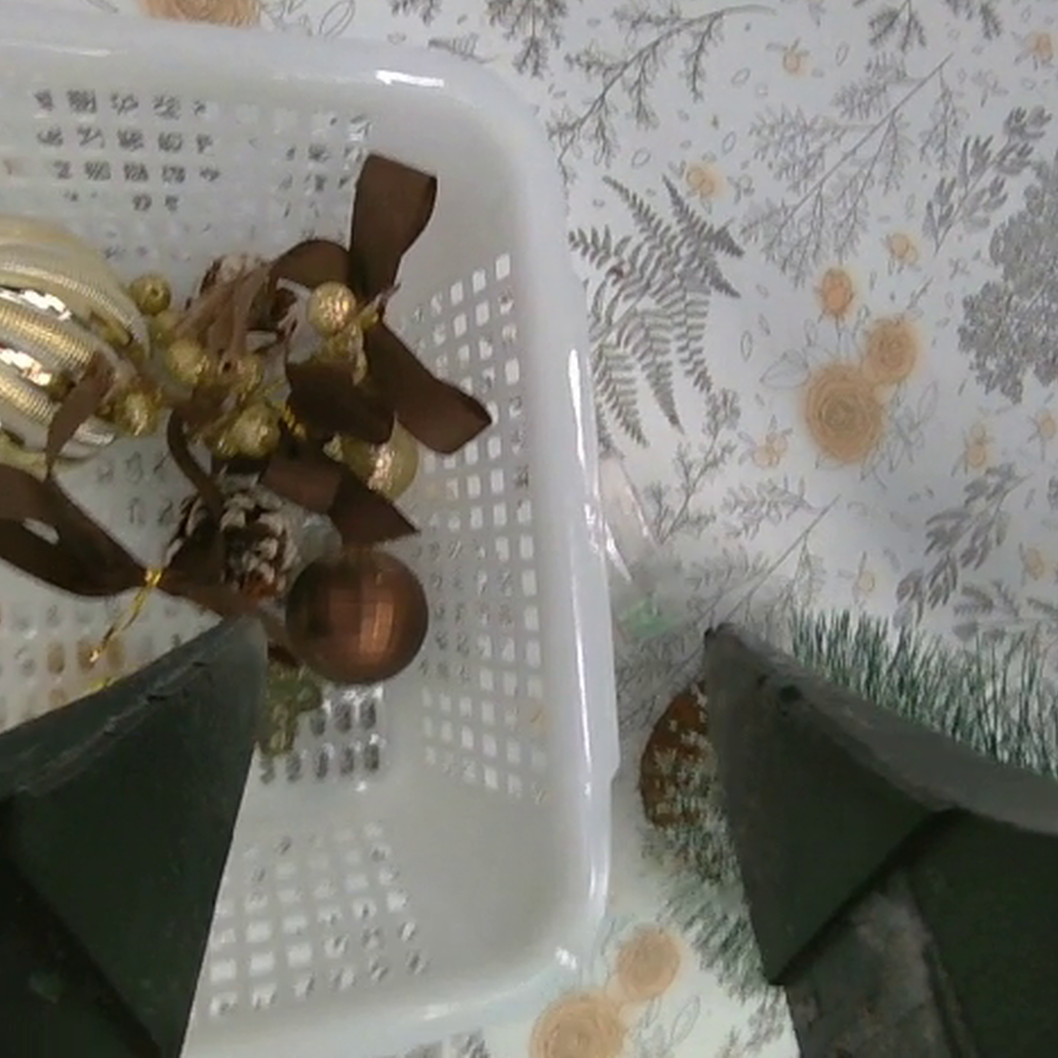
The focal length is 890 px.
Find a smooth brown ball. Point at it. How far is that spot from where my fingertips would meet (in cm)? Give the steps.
Where the fingertips would meet: pixel (478, 637), depth ~ 14.9 cm
Smooth brown ball: pixel (359, 610), depth ~ 28.4 cm
Ahead = object depth - fingertip depth = 28.4 - 14.9 = 13.5 cm
Right of the fingertips ~ -4.0 cm
Down from the fingertips ~ 0.9 cm
Total distance = sqrt(ahead**2 + right**2 + down**2) = sqrt(13.5**2 + (-4.0)**2 + 0.9**2) = 14.1 cm
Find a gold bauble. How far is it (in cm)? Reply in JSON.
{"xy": [152, 282], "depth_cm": 29.9}
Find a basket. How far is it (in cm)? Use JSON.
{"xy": [413, 886], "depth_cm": 27.8}
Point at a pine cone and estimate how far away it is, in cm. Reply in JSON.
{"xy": [263, 558], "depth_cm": 27.8}
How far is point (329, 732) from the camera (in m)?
0.326
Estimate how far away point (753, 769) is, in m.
0.118
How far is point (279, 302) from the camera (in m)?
0.251
